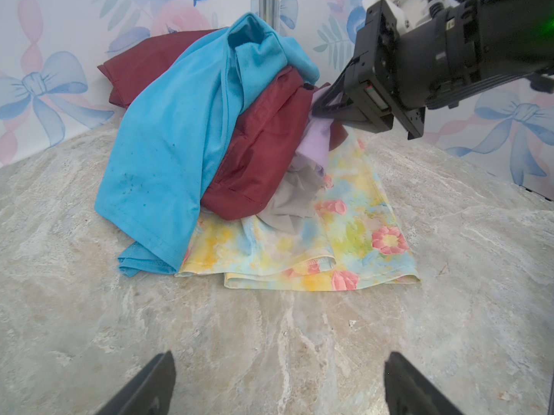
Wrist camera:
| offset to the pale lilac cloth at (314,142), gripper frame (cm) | 4.4 to the right, then 3.0 up, then 23.2 forward |
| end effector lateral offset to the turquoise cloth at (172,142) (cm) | 12.7 to the left |
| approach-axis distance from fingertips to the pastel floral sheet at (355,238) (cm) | 23.7 |
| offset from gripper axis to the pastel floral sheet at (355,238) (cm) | 10.6 to the right, then 9.0 down |
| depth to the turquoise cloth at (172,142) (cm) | 31.5 |
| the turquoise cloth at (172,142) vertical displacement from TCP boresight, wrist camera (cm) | 2.5 up |
